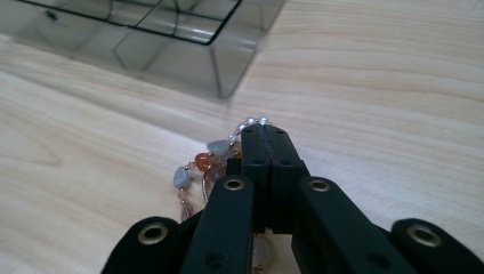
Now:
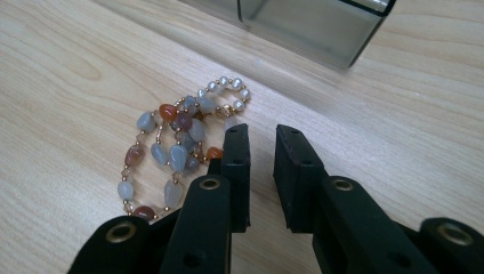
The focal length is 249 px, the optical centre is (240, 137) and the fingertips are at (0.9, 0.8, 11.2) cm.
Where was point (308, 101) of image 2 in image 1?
[191, 132]
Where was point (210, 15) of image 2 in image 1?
[109, 71]
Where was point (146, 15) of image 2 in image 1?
[51, 77]
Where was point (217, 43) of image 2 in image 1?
[112, 94]
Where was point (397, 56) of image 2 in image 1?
[273, 84]
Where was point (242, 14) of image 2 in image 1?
[127, 65]
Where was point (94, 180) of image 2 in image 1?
out of view
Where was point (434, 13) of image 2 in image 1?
[303, 47]
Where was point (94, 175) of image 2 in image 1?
out of view
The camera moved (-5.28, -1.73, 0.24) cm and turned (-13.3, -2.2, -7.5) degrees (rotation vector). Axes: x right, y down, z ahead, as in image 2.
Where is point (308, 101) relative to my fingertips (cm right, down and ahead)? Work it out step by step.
Match in image 1: (191, 132)
Lens distortion: small
Corrected for the turn = (191, 132) rotated by (13.3, 2.2, 7.5) degrees = (204, 67)
Disparity in x = 204 - 308 = -104 px
Pixels from centre = 204 - 240 = -36 px
Depth = (focal length × move right - pixels from centre × move ahead) / disparity = (249 × (-5.28) - (-36) × 0.24) / (-104) = (-1314.72 - (-8.64)) / (-104) = -1306.08 / (-104) = 12.6 cm
Right of the camera = (x - centre x) × depth / focal length = (308 - 240) × 12.6 / 249 = 3.4 cm
Down from the camera = (y - centre y) × depth / focal length = (101 - 137) × 12.6 / 249 = -1.8 cm
From the fingertips = (right, down, depth) - fingertips = (3.4, -1.8, 12.6) - (0.9, 0.8, 11.2) = (2.5, -2.6, 1.4) cm
Would the fingertips close on that exact spot? no
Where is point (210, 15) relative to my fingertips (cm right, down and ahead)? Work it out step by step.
Match in image 1: (109, 71)
Lens distortion: small
Corrected for the turn = (109, 71) rotated by (13.3, 2.2, 7.5) degrees = (123, -12)
Disparity in x = 123 - 210 = -87 px
Pixels from centre = 123 - 240 = -117 px
Depth = (focal length × move right - pixels from centre × move ahead) / disparity = (249 × (-5.28) - (-117) × 0.24) / (-87) = (-1314.72 - (-28.08)) / (-87) = -1286.64 / (-87) = 14.8 cm
Right of the camera = (x - centre x) × depth / focal length = (210 - 240) × 14.8 / 249 = -1.8 cm
Down from the camera = (y - centre y) × depth / focal length = (15 - 137) × 14.8 / 249 = -7.3 cm
From the fingertips = (right, down, depth) - fingertips = (-1.8, -7.3, 14.8) - (0.9, 0.8, 11.2) = (-2.7, -8.1, 3.6) cm
Would the fingertips close on that exact spot? no
